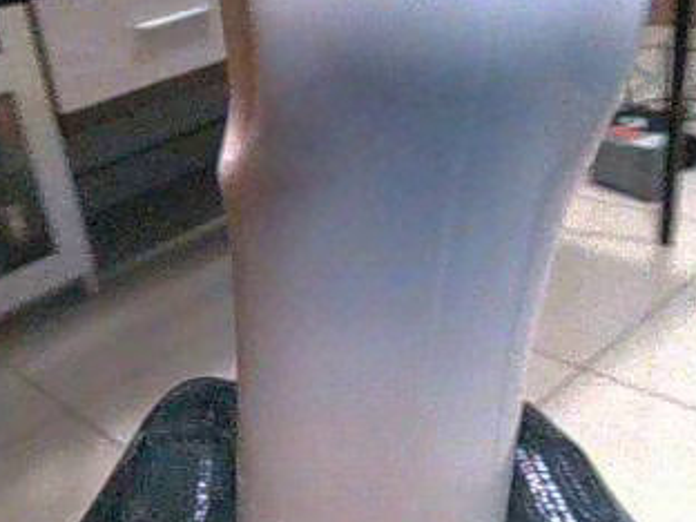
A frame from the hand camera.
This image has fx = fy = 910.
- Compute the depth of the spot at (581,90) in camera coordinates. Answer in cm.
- approx. 6.3 cm
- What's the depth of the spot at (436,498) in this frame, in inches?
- approx. 2.4 in
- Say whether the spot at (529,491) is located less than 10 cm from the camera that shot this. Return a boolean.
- true
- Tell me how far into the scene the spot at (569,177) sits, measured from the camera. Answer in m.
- approx. 0.062 m
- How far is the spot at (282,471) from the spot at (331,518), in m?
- approx. 0.005 m
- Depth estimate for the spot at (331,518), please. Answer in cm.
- approx. 6.2 cm
